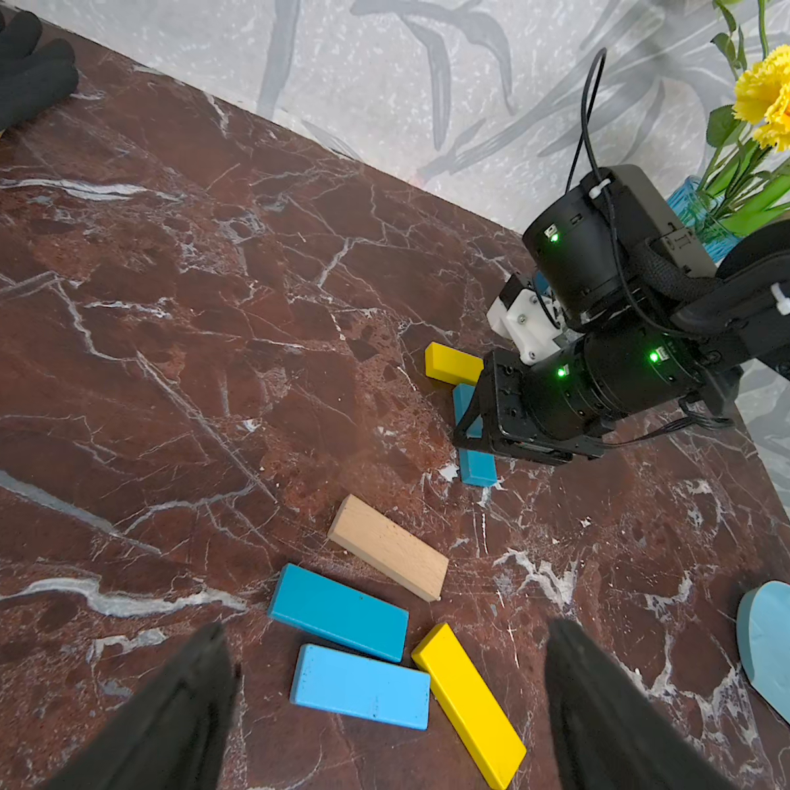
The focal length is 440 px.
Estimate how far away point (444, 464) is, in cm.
39.2
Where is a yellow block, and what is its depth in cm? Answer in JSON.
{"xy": [457, 684], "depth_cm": 29.5}
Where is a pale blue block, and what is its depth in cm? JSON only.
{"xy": [347, 684], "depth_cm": 26.6}
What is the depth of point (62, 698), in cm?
21.9
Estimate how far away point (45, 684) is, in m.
0.219
